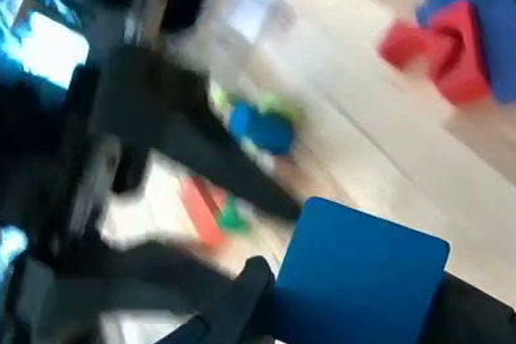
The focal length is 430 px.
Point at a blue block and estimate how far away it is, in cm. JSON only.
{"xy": [363, 263], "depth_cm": 8.2}
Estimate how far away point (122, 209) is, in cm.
63.9
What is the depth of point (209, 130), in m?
0.15
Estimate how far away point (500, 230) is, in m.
0.27
